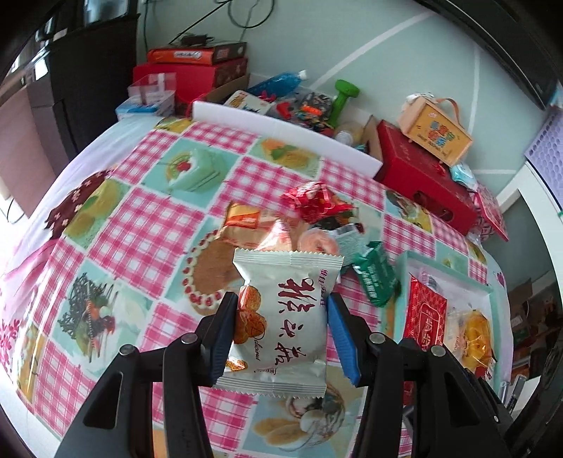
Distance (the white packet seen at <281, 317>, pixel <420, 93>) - 67.1 centimeters
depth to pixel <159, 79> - 39.5 centimeters
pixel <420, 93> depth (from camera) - 40.3 centimeters
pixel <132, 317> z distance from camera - 17.8 centimeters
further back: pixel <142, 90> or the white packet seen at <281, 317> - pixel <142, 90>
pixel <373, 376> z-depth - 6.4 centimeters
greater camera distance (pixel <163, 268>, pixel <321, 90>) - pixel <321, 90>
